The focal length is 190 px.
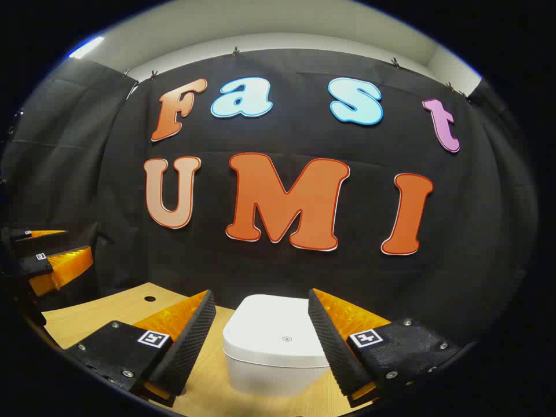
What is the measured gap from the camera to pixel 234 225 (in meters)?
0.543

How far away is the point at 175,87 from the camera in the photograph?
54.2 centimetres

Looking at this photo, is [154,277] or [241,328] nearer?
[241,328]

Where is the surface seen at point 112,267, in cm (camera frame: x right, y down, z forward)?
(-74.6, 30.1, 54.8)

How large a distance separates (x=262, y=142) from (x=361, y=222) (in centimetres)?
37.8

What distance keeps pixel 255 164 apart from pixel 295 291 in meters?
0.465

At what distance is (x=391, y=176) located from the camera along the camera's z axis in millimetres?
452

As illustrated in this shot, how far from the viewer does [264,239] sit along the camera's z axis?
1.752 feet

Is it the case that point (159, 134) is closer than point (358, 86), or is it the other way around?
point (358, 86)

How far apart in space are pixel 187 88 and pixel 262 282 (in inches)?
35.05

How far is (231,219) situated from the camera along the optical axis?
54.5 centimetres

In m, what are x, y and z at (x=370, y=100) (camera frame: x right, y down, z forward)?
(0.303, -0.388, 0.438)

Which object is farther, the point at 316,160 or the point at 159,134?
the point at 159,134

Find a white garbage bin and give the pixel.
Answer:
(277, 343)

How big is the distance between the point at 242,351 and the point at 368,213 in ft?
1.544

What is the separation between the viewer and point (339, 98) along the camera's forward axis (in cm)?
45.6

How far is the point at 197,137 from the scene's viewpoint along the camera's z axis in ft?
1.750

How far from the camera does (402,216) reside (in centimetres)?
45.7
